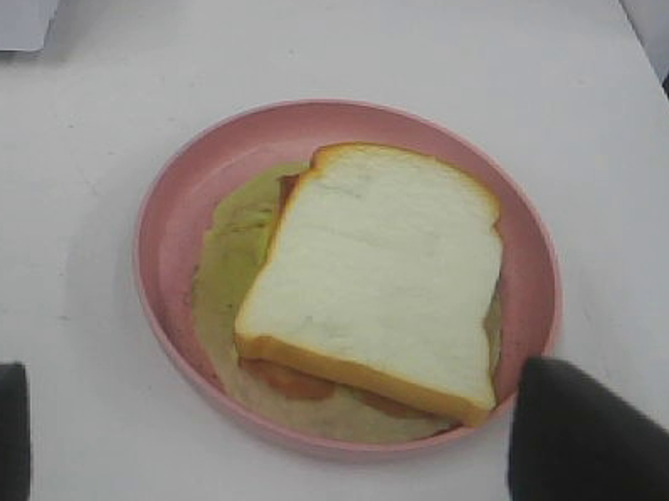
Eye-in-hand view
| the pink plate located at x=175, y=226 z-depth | 43 centimeters |
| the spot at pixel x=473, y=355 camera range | 36 centimeters |
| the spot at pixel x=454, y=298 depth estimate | 38 centimeters |
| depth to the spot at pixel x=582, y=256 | 47 centimeters |
